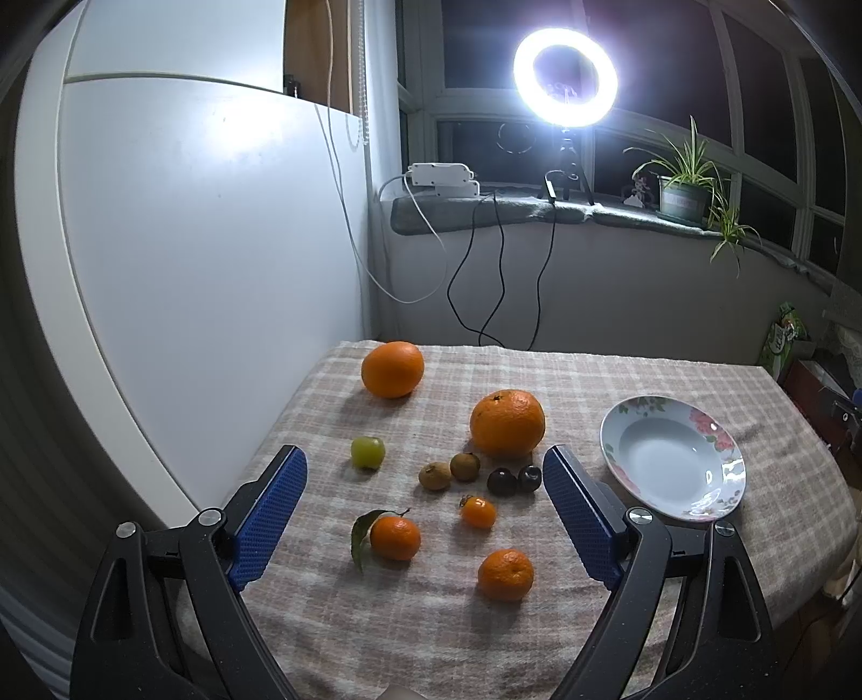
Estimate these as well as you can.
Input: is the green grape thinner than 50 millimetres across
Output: yes
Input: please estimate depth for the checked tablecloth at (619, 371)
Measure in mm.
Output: 427
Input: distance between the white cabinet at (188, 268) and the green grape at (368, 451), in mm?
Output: 241
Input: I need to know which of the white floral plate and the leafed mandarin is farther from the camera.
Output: white floral plate
